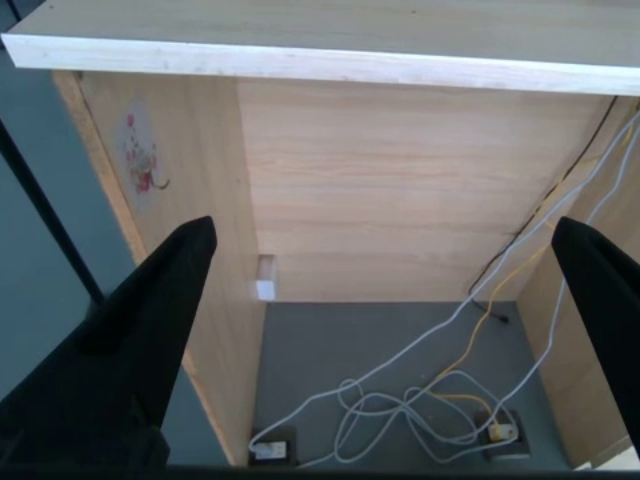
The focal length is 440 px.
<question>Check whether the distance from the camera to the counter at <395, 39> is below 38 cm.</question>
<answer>yes</answer>
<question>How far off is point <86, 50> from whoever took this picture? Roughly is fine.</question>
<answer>around 27 cm</answer>
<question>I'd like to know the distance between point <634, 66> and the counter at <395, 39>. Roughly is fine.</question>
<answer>around 15 cm</answer>
